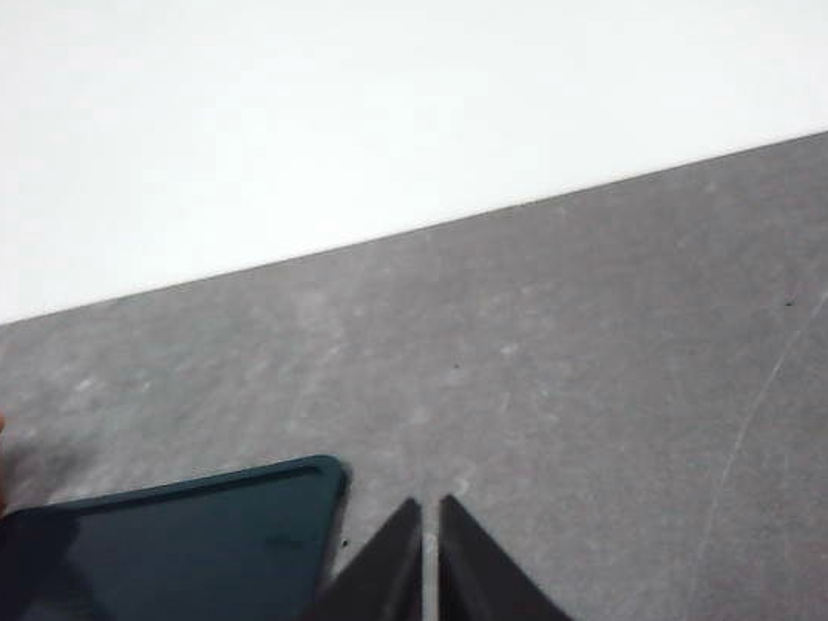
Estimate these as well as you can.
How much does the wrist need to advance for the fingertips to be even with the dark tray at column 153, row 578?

approx. 22.9cm

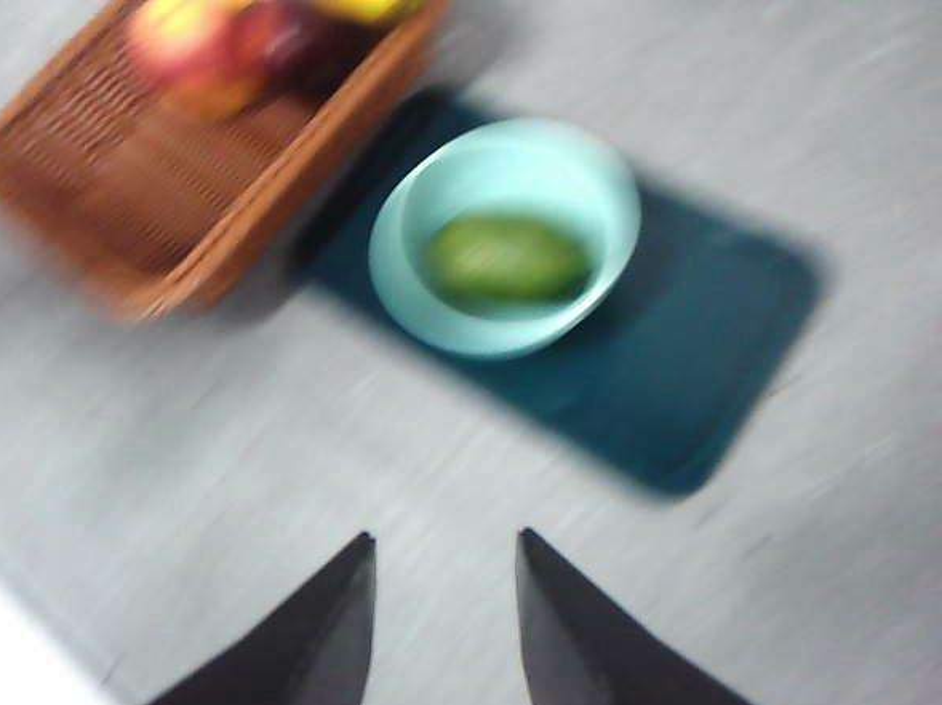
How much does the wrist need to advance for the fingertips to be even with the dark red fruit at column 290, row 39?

approx. 37.4cm

